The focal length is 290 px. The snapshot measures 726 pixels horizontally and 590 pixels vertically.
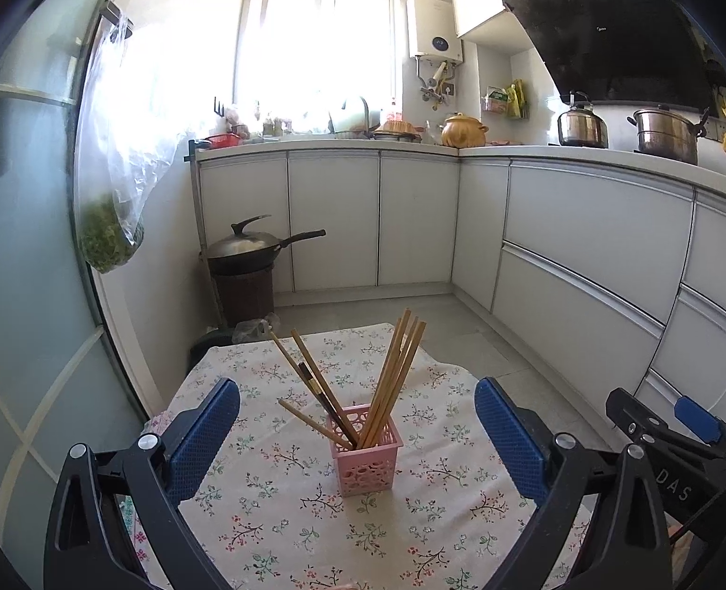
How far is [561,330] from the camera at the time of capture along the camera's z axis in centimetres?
76.9

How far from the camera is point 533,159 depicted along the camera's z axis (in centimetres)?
79.1

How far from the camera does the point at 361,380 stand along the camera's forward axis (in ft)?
1.717

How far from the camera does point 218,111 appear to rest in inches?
47.00

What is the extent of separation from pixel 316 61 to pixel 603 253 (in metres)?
1.940

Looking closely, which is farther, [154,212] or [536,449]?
[154,212]

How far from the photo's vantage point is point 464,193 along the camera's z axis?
4.193 feet

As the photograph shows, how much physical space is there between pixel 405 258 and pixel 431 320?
0.336 m

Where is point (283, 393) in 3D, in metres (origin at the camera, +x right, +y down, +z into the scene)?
(-0.141, 0.175, 0.485)

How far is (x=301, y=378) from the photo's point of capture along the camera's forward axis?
325mm

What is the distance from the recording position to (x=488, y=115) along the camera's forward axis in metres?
1.391

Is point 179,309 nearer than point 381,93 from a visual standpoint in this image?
Yes

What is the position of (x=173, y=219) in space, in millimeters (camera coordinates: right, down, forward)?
(-661, -267, 837)

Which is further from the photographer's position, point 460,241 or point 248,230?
point 460,241

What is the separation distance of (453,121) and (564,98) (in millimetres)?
633

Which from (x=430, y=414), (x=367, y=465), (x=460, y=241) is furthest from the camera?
(x=460, y=241)

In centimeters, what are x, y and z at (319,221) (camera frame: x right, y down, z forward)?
(-19.1, -32.6, 125.9)

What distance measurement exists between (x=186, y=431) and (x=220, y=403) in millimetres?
21

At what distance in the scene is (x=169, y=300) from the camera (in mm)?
796

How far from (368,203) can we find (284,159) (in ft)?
1.391

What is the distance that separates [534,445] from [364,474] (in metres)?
0.290

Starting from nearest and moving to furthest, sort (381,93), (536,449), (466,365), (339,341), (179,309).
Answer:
(536,449)
(339,341)
(179,309)
(466,365)
(381,93)

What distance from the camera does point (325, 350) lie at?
61.3cm
